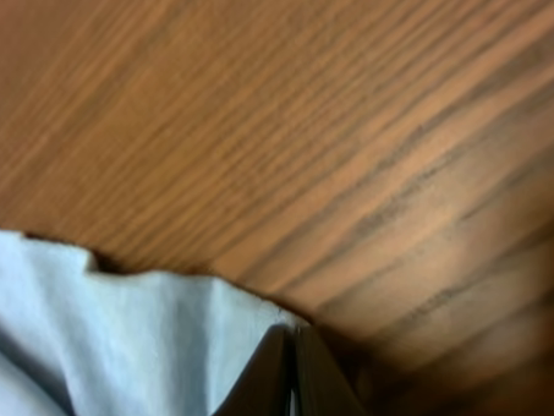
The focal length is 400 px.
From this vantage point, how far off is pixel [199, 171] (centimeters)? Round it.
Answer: 12 centimetres
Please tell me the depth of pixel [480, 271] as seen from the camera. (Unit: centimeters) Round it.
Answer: 8 centimetres
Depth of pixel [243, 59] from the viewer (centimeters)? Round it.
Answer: 12 centimetres
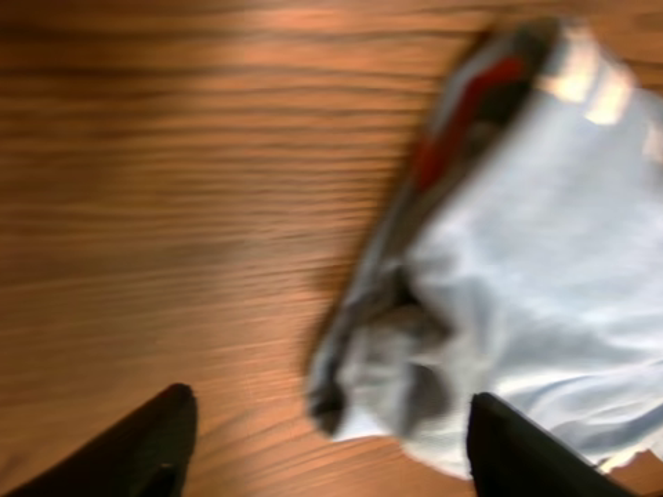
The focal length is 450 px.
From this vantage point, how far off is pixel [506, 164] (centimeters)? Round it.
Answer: 14 centimetres
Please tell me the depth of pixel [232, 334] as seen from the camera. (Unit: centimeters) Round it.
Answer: 18 centimetres
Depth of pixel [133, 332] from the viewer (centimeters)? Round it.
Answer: 17 centimetres
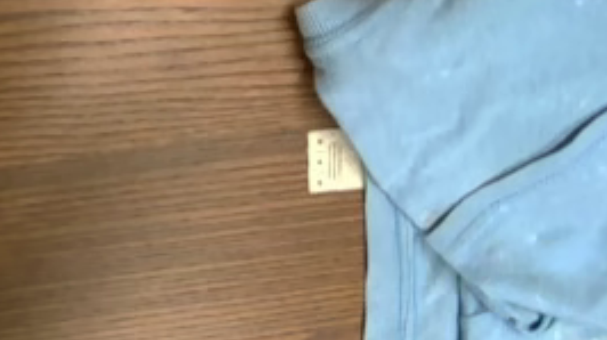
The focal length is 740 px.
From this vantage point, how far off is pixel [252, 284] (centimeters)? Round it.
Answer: 32 centimetres
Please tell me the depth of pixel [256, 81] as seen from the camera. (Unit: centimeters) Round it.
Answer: 30 centimetres
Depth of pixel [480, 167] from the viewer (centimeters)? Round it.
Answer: 34 centimetres
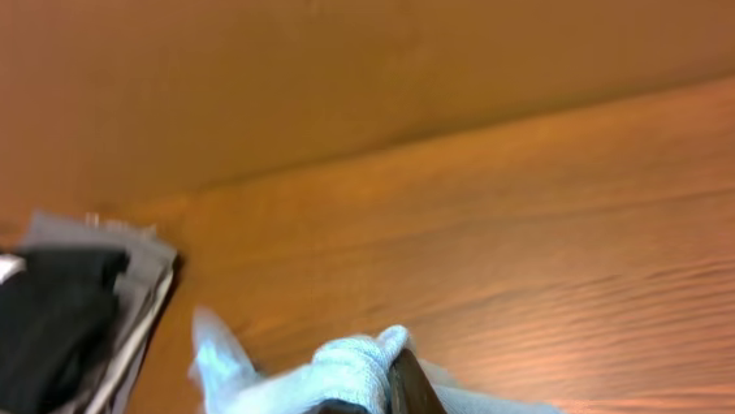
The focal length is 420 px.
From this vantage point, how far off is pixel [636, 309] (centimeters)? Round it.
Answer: 42 centimetres
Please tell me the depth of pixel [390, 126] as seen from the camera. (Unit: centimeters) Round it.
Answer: 63 centimetres
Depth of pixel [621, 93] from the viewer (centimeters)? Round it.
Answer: 57 centimetres
